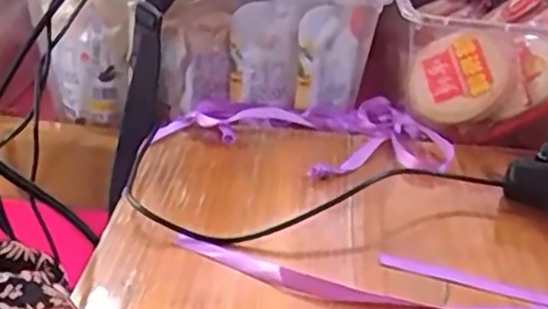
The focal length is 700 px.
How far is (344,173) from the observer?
47.0 cm

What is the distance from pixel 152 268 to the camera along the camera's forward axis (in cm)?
38.2

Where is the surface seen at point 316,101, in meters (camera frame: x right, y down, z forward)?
(0.036, -0.045, 0.587)

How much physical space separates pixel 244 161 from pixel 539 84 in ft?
0.824

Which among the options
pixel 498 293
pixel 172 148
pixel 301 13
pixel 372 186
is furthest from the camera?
pixel 301 13

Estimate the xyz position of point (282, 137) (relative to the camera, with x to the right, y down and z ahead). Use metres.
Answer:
(0.006, -0.013, 0.529)

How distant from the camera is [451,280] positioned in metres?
0.379

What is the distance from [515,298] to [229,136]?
0.237 m

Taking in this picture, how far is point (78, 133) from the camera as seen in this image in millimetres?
587

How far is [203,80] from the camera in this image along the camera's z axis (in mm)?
590

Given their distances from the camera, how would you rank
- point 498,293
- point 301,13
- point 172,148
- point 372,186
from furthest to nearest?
point 301,13, point 172,148, point 372,186, point 498,293

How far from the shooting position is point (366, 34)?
0.589 metres

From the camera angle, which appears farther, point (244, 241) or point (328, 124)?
point (328, 124)

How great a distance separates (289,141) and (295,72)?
78 millimetres

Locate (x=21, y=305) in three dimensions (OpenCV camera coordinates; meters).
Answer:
(-0.089, 0.053, 0.253)

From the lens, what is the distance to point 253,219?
422 mm

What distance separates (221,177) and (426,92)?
19.7cm

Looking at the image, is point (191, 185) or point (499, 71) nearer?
point (191, 185)

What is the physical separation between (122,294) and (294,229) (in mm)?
103

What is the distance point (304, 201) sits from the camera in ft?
1.440

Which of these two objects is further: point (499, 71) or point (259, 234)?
point (499, 71)

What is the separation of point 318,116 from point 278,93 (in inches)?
1.54

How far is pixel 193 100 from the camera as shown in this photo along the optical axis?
0.596 m
